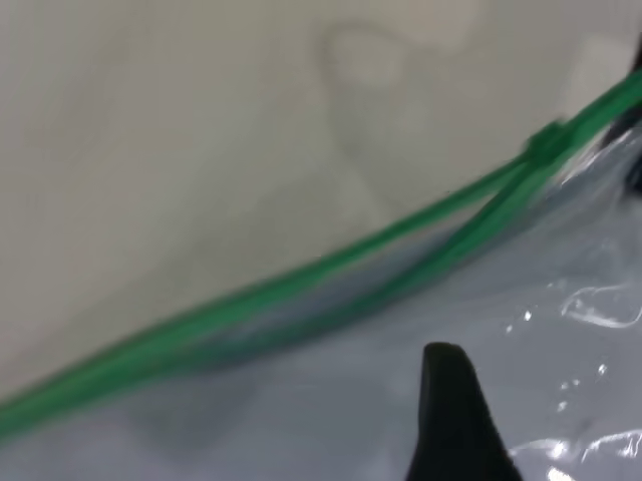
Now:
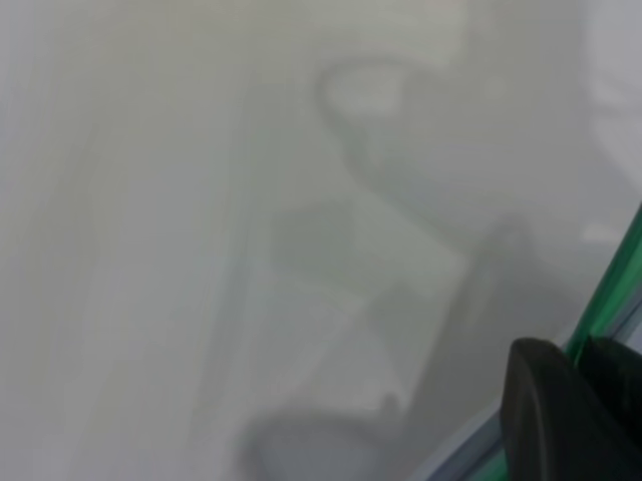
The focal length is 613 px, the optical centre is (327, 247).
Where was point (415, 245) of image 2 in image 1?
[366, 203]
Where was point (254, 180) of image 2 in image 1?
[230, 112]
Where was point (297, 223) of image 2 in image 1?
[262, 160]
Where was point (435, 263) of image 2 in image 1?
[380, 222]
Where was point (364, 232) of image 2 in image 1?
[322, 182]
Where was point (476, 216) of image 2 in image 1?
[425, 190]
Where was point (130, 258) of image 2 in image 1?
[98, 155]
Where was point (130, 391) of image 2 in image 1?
[74, 275]
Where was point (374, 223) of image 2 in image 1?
[333, 176]
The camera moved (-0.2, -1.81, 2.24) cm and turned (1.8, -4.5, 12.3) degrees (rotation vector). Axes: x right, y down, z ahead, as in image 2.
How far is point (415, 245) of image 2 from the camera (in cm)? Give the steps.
In image 1: (366, 203)
Lens distortion: small
With the camera's turn undone = (366, 203) rotated by (-1.8, 4.5, -12.3) degrees = (406, 209)
Parallax in y = 209 - 245 = -36 px
Pixels from centre = 209 - 247 = -38 px
Depth = (focal length * move down - pixels from centre * move ahead) / parallax = (613 * (-1.81) - (-38) * 2.24) / (-36) = (-1109.53 - (-85.12)) / (-36) = -1024.41 / (-36) = 28.5 cm
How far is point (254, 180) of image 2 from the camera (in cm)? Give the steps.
In image 1: (230, 112)
Lens distortion: small
With the camera's turn undone = (230, 112) rotated by (-1.8, 4.5, -12.3) degrees = (255, 151)
Parallax in y = 151 - 180 = -29 px
Pixels from centre = 151 - 247 = -96 px
Depth = (focal length * move down - pixels from centre * move ahead) / parallax = (613 * (-1.81) - (-96) * 2.24) / (-29) = (-1109.53 - (-215.04)) / (-29) = -894.49 / (-29) = 30.8 cm
